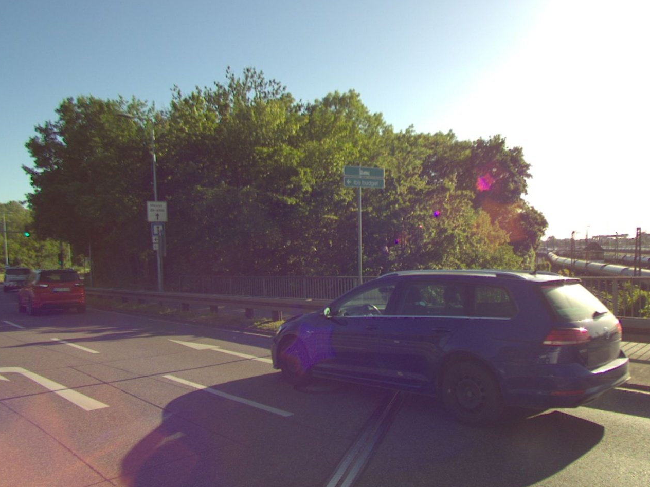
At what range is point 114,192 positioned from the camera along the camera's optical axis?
91.5 feet

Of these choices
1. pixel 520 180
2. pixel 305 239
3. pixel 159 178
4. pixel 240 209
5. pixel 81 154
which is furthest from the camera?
pixel 520 180

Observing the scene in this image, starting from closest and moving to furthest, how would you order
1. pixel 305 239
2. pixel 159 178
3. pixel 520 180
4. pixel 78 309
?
pixel 78 309
pixel 305 239
pixel 159 178
pixel 520 180

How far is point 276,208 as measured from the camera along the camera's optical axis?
69.7ft

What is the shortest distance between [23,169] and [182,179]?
69.1 feet

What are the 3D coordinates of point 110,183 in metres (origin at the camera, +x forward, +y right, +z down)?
(27.14, -11.02, -2.98)

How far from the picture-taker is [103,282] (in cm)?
3956

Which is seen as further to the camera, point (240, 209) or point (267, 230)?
point (240, 209)

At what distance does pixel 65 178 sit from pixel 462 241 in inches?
1286

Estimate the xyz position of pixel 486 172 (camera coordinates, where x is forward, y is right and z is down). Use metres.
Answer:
(52.04, 16.53, -7.09)

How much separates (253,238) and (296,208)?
81.9 inches

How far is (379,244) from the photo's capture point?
62.9 feet

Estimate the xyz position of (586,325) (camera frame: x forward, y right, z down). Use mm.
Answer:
(4054, 2124, 647)

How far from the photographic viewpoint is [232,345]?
34.4ft

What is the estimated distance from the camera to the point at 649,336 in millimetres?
3741

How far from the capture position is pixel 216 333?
12.5 m

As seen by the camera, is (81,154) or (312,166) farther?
(81,154)

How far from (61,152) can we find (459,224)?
84.8ft

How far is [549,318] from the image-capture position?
434 centimetres

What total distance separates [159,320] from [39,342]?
5079mm

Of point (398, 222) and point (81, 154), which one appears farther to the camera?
point (81, 154)

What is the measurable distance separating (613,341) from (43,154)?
134 ft

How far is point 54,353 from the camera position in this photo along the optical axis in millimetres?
10030
